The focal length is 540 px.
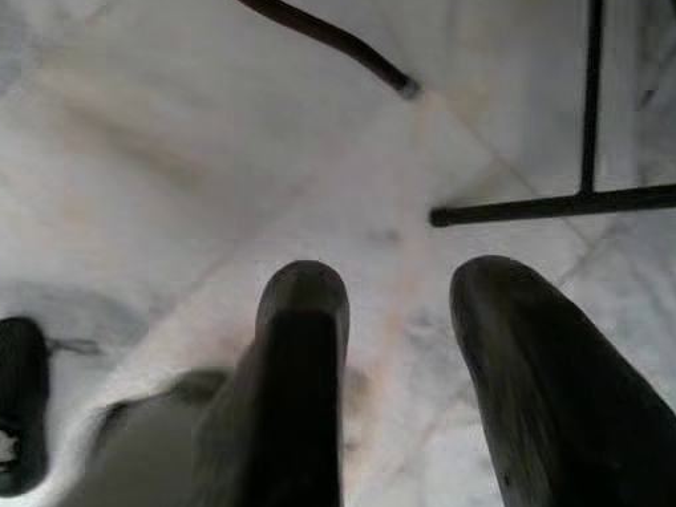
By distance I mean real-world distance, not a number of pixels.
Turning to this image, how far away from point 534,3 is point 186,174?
0.498 metres

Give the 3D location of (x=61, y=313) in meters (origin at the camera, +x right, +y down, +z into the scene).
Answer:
(-0.315, 0.069, 0.602)

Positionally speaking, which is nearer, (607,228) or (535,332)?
(535,332)

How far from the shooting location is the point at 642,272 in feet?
2.397

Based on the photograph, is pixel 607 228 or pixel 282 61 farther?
pixel 607 228

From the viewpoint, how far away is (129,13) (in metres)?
0.609

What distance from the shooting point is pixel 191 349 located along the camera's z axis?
0.637m

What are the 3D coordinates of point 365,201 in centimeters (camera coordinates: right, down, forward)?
(3.4, -6.3, 64.9)

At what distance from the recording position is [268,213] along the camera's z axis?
629mm

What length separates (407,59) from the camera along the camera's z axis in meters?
0.659

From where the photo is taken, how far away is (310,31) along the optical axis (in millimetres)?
631

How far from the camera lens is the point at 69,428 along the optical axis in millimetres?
607

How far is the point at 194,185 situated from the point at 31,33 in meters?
0.249

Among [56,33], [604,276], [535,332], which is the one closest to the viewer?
[535,332]

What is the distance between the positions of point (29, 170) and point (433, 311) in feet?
1.657

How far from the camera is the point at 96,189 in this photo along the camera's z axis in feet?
1.972

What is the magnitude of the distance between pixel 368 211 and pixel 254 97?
0.191 meters

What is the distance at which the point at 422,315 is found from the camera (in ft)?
2.235

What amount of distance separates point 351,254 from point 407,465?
0.271 meters

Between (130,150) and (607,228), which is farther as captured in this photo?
(607,228)

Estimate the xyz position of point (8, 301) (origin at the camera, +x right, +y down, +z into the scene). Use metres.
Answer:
(-0.371, 0.055, 0.591)

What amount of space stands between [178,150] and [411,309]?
13.36 inches

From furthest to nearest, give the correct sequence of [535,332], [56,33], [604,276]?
[604,276] > [56,33] > [535,332]
